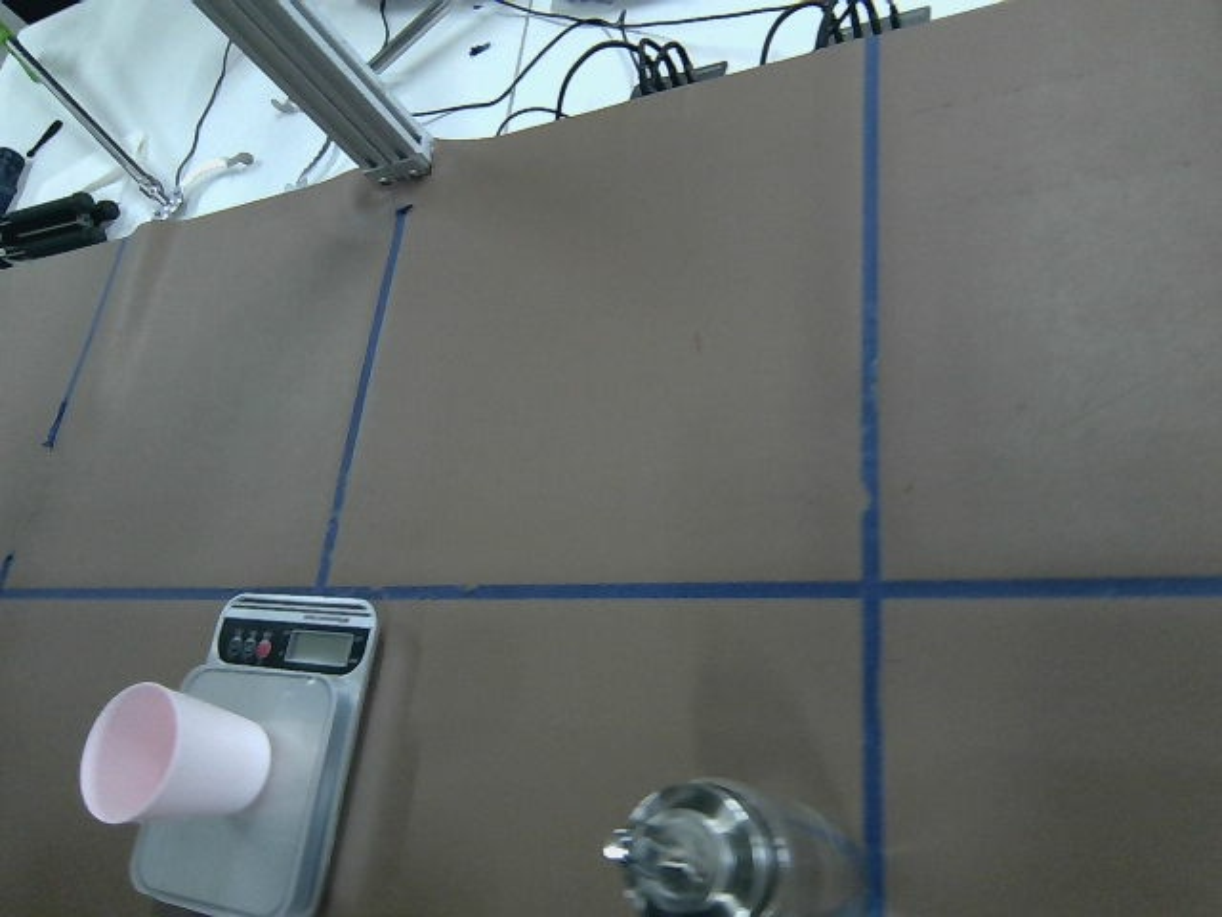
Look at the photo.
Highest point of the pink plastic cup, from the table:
11.6 cm
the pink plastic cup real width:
6.9 cm
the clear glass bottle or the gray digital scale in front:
the clear glass bottle
